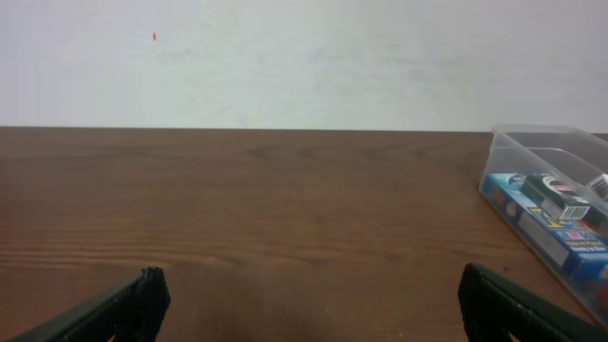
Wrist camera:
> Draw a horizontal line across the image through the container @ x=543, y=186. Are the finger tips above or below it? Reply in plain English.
In the image, the finger tips are below the container @ x=543, y=186.
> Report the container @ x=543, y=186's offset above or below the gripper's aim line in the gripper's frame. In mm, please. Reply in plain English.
In the gripper's own frame, the vertical correction needed to align with the container @ x=543, y=186 is 102 mm down.
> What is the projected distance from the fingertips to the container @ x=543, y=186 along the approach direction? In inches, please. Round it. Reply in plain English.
Along the gripper's pointing direction, the container @ x=543, y=186 lies ahead of the fingertips by 10 in.
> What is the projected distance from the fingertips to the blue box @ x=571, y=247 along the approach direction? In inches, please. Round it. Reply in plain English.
Along the gripper's pointing direction, the blue box @ x=571, y=247 lies ahead of the fingertips by 7 in.
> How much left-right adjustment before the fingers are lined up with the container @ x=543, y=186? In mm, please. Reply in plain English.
For the fingers to line up with the container @ x=543, y=186, the hand should shift 280 mm right.
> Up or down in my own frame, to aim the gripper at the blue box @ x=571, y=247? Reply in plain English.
In the gripper's frame, the vertical direction toward the blue box @ x=571, y=247 is down.
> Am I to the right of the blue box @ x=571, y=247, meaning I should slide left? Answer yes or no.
No.
